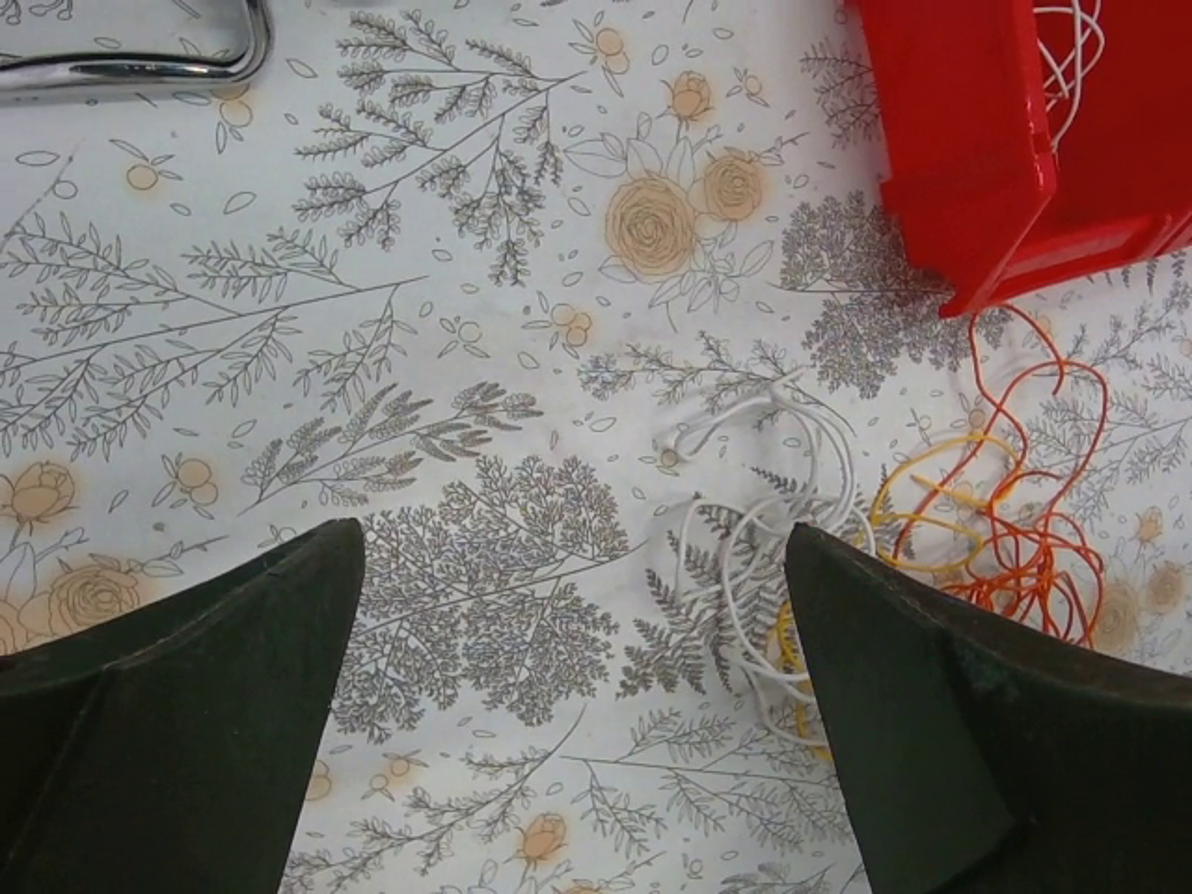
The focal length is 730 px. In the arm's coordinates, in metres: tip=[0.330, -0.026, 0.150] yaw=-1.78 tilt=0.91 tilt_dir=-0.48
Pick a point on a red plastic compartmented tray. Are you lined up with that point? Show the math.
Red plastic compartmented tray: pixel (1008, 215)
Where the gripper would land if lowered vertically: (463, 495)
Error right in the image: about 0.189 m
Error up in the image: about 0.105 m
Image right, in the arm's axes = (cos(yaw), sin(yaw)) = (cos(-1.78), sin(-1.78)) = (-0.208, -0.978)
Image up, in the arm's axes = (-sin(yaw), cos(yaw)) = (0.978, -0.208)
Move = error right * image right + error up * image up = 0.189 * (-0.208, -0.978) + 0.105 * (0.978, -0.208) = (0.063, -0.207) m
Target = tip + move = (0.330, -0.026) + (0.063, -0.207) = (0.393, -0.233) m
Length of the move = sqrt(0.063^2 + (-0.207)^2) = 0.216 m
Lined up (within 0.02 m)? 0.216 >= 0.02, so no
